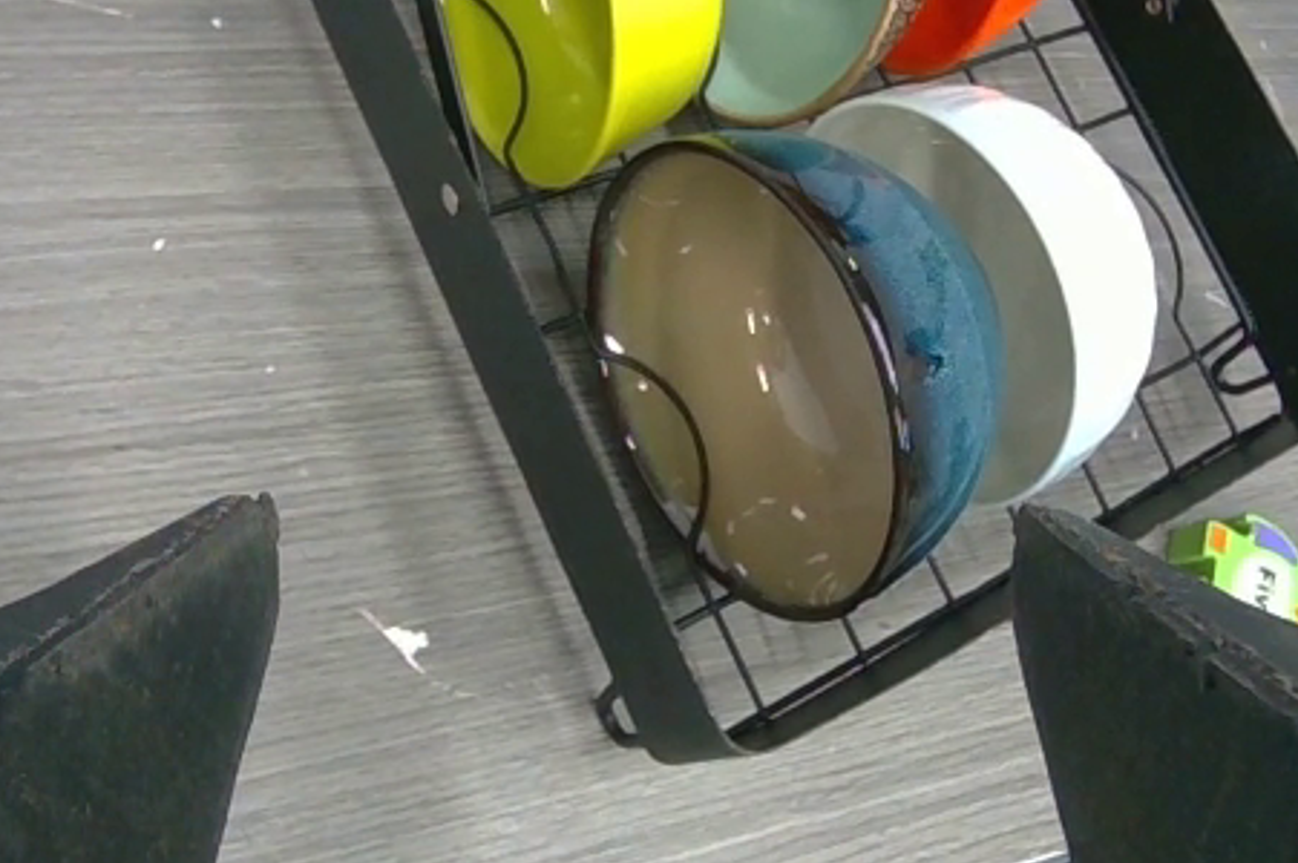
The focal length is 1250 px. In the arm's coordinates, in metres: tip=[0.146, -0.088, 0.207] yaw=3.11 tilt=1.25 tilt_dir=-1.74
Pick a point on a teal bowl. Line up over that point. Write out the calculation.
Teal bowl: at (718, 323)
Spot straight below the gripper: (361, 701)
Gap right in the picture: about 0.082 m
Gap up in the picture: about 0.102 m
Picture right, in the arm's axes = (cos(yaw), sin(yaw)) = (cos(3.11), sin(3.11)) = (-1.000, 0.032)
Picture up, in the arm's axes = (-sin(yaw), cos(yaw)) = (-0.032, -1.000)
Move = gap right * picture right + gap up * picture up = 0.082 * (-1.000, 0.032) + 0.102 * (-0.032, -1.000) = (-0.085, -0.099) m
Target = tip + move = (0.146, -0.088) + (-0.085, -0.099) = (0.061, -0.187) m
Distance to move = sqrt((-0.085)^2 + (-0.099)^2) = 0.130 m
Lined up before the move (within 0.02 m)? 0.130 >= 0.02, so no
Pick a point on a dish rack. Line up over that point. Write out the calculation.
Dish rack: at (1276, 349)
Spot straight below the gripper: (361, 701)
Gap right in the picture: about 0.298 m
Gap up in the picture: about 0.127 m
Picture right, in the arm's axes = (cos(yaw), sin(yaw)) = (cos(3.11), sin(3.11)) = (-1.000, 0.032)
Picture up, in the arm's axes = (-sin(yaw), cos(yaw)) = (-0.032, -1.000)
Move = gap right * picture right + gap up * picture up = 0.298 * (-1.000, 0.032) + 0.127 * (-0.032, -1.000) = (-0.302, -0.117) m
Target = tip + move = (0.146, -0.088) + (-0.302, -0.117) = (-0.156, -0.205) m
Distance to move = sqrt((-0.302)^2 + (-0.117)^2) = 0.324 m
Lined up before the move (within 0.02 m)? 0.324 >= 0.02, so no
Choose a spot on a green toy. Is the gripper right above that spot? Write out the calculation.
Green toy: at (1241, 553)
Spot straight below the gripper: (361, 701)
Gap right in the picture: about 0.288 m
Gap up in the picture: about 0.058 m
Picture right, in the arm's axes = (cos(yaw), sin(yaw)) = (cos(3.11), sin(3.11)) = (-1.000, 0.032)
Picture up, in the arm's axes = (-sin(yaw), cos(yaw)) = (-0.032, -1.000)
Move = gap right * picture right + gap up * picture up = 0.288 * (-1.000, 0.032) + 0.058 * (-0.032, -1.000) = (-0.290, -0.049) m
Target = tip + move = (0.146, -0.088) + (-0.290, -0.049) = (-0.144, -0.137) m
Distance to move = sqrt((-0.290)^2 + (-0.049)^2) = 0.294 m
Lined up (within 0.02 m)? 0.294 >= 0.02, so no
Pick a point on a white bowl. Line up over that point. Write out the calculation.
White bowl: at (1014, 176)
Spot straight below the gripper: (361, 701)
Gap right in the picture: about 0.120 m
Gap up in the picture: about 0.113 m
Picture right, in the arm's axes = (cos(yaw), sin(yaw)) = (cos(3.11), sin(3.11)) = (-1.000, 0.032)
Picture up, in the arm's axes = (-sin(yaw), cos(yaw)) = (-0.032, -1.000)
Move = gap right * picture right + gap up * picture up = 0.120 * (-1.000, 0.032) + 0.113 * (-0.032, -1.000) = (-0.124, -0.109) m
Target = tip + move = (0.146, -0.088) + (-0.124, -0.109) = (0.022, -0.197) m
Distance to move = sqrt((-0.124)^2 + (-0.109)^2) = 0.165 m
Lined up before the move (within 0.02 m)? 0.165 >= 0.02, so no
